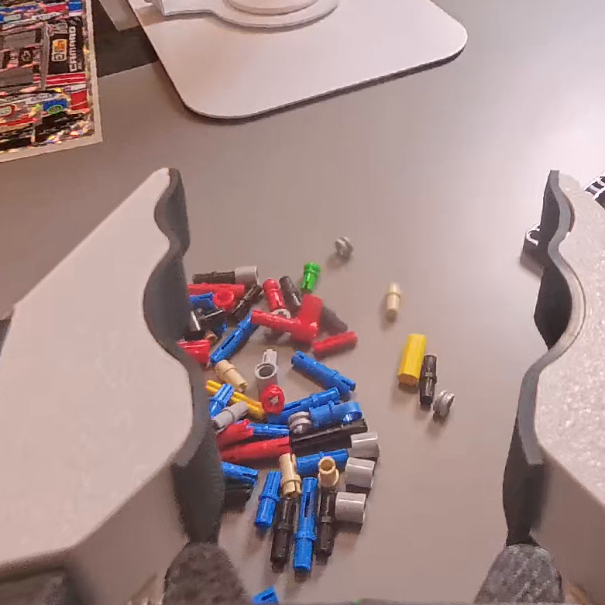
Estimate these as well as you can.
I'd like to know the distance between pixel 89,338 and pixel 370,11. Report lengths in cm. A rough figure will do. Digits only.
34

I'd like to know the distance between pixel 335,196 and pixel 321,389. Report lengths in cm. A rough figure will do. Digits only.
9

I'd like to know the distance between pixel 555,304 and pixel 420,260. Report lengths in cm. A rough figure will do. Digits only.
14

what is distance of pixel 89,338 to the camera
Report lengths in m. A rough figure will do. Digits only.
0.09

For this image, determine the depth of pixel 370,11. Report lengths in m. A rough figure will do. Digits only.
0.37

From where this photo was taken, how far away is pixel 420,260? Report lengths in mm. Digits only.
241

